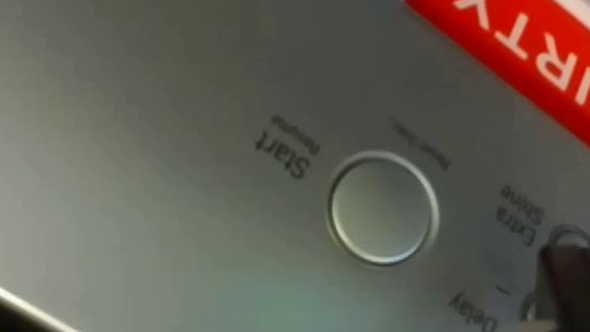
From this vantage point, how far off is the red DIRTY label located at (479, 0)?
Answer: About 21.4cm.
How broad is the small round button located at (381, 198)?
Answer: About 2.1cm.
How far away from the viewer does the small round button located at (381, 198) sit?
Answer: About 17.4cm.
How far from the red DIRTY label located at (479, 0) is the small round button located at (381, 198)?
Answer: About 6.5cm.
